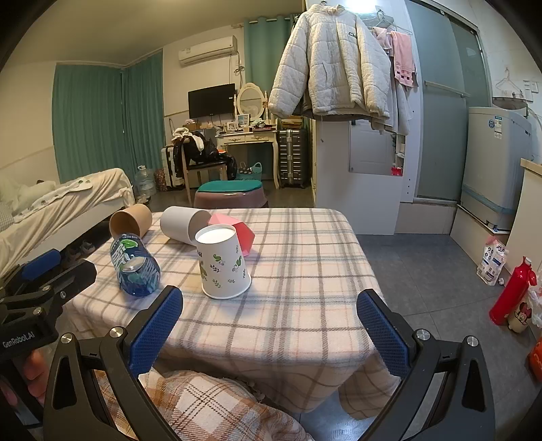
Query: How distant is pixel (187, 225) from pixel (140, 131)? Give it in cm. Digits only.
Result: 376.1
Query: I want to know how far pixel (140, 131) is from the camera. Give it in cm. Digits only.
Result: 289.2
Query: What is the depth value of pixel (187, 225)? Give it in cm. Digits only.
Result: 35.1
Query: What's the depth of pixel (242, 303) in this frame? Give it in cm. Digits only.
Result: 25.2
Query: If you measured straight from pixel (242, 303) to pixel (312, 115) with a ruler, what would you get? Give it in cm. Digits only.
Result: 110.0
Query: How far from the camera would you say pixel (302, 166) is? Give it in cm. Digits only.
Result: 239.2
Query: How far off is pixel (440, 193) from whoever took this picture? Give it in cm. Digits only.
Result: 119.5
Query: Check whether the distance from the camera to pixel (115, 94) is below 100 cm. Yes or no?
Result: No
